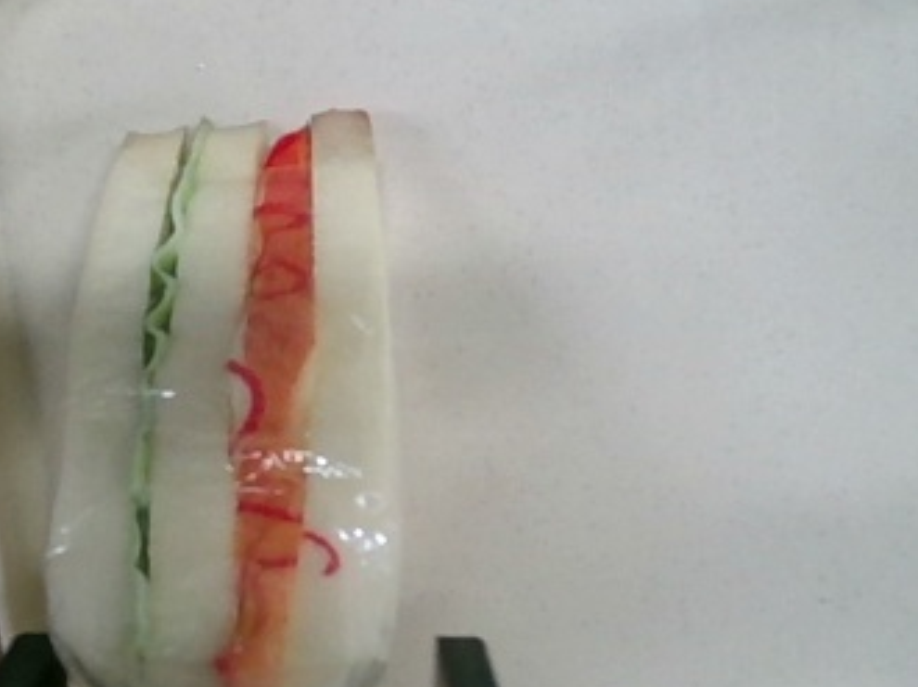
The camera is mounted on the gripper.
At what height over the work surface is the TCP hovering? 0.056 meters
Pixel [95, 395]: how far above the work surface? 0.057 meters
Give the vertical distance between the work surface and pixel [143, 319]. 0.048 meters
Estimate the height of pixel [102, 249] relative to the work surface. 0.038 meters
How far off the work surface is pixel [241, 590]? 0.074 meters
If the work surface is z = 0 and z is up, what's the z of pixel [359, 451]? 0.057 meters
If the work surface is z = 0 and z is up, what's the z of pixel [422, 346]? 0.000 meters
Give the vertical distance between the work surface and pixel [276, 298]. 0.045 meters
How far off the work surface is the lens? 0.207 meters
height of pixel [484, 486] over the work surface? 0.000 meters
